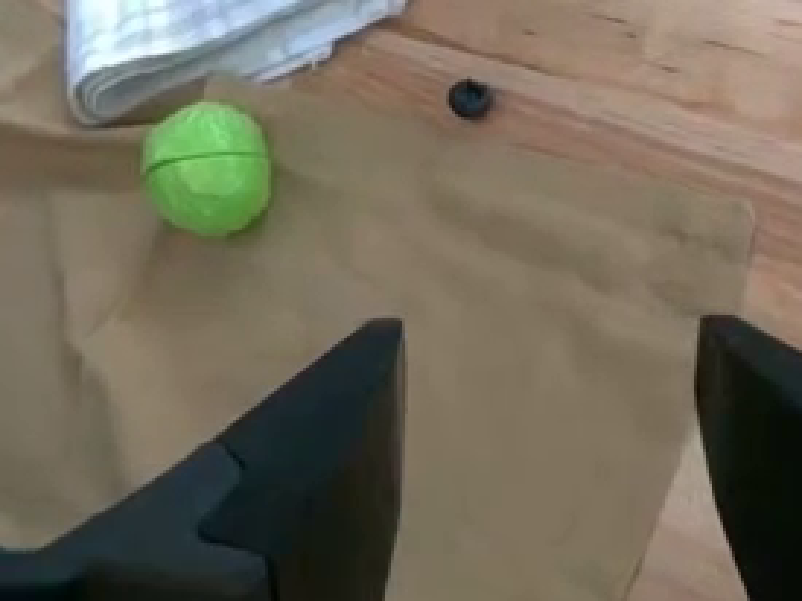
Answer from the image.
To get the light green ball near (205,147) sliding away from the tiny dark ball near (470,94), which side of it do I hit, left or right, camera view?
right
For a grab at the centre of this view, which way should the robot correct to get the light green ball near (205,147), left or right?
left
